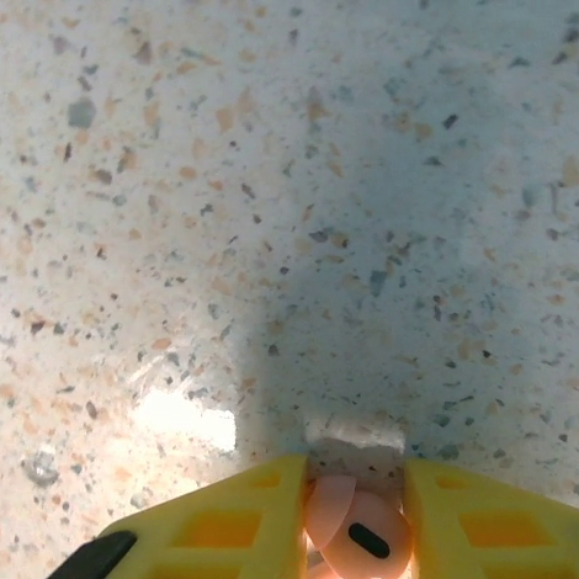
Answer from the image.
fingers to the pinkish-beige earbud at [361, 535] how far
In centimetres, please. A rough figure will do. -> 1
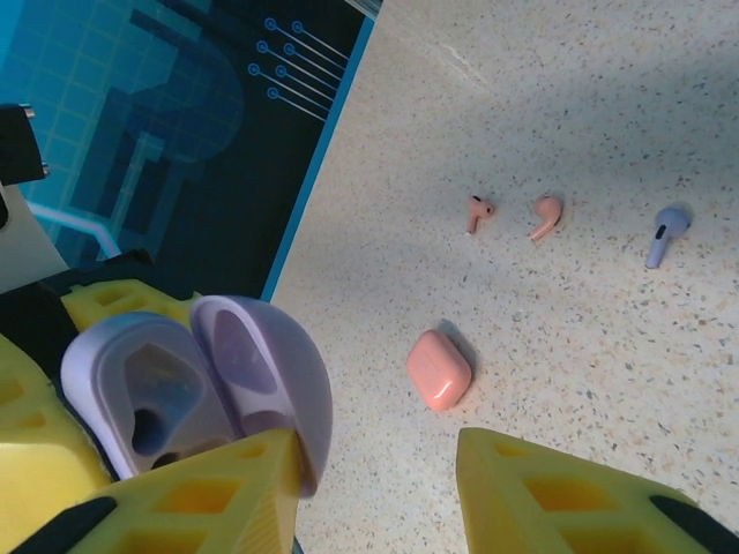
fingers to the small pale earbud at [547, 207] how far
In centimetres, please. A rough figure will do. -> 25
